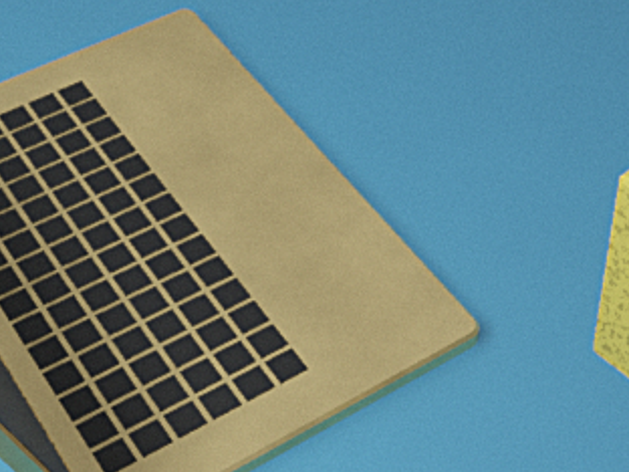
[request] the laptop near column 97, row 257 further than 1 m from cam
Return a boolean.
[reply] False
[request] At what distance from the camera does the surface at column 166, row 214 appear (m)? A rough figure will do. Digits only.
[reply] 0.76
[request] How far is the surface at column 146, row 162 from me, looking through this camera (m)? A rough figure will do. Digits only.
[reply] 0.79
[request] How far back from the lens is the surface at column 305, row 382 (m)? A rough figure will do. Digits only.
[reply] 0.68
